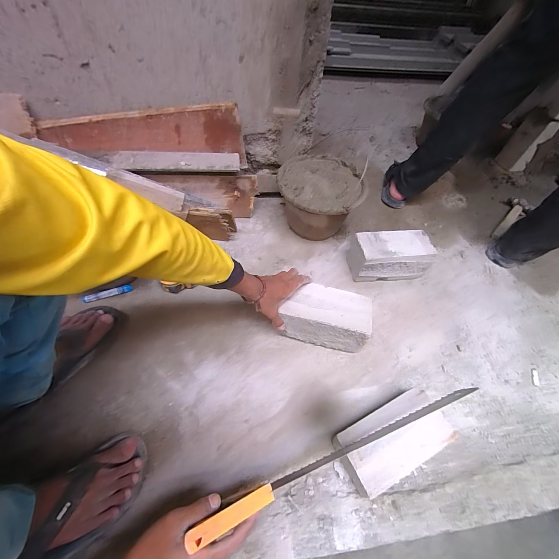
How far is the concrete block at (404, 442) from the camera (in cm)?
47.7
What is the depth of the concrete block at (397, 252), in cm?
72.2
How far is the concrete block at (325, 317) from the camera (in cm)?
59.3
